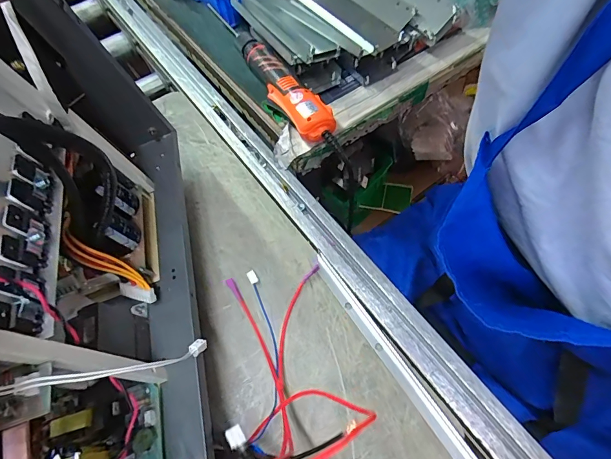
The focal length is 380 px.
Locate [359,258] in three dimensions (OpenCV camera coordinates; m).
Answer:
(0.063, 0.034, 0.443)

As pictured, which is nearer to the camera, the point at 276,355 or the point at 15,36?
the point at 15,36

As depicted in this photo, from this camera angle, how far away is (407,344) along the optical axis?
15.37 inches

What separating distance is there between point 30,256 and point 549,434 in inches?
19.87

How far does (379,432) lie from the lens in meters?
0.350

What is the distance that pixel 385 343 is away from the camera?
0.388m

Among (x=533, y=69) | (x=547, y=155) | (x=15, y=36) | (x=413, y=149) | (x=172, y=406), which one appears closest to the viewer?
(x=533, y=69)

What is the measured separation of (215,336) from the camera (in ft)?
1.327

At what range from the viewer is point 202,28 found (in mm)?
631

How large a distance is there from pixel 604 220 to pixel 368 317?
24.1 centimetres

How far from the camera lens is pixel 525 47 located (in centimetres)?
20.1

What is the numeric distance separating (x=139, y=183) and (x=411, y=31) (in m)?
0.440

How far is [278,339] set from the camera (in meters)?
0.399

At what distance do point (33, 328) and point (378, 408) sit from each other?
0.953 feet

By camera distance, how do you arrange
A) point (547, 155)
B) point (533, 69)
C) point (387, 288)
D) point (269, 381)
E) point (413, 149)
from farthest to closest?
point (413, 149) > point (387, 288) > point (269, 381) > point (547, 155) > point (533, 69)

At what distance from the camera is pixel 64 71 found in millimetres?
372

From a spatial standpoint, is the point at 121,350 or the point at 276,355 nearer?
the point at 121,350

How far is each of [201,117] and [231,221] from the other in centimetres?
19.4

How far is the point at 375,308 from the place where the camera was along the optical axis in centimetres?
41.2

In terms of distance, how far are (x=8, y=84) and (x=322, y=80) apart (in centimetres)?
37.2

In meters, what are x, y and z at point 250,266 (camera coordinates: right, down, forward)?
(-0.064, 0.043, 0.443)

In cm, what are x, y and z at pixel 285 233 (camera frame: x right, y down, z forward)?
(-2.5, 0.5, 46.0)
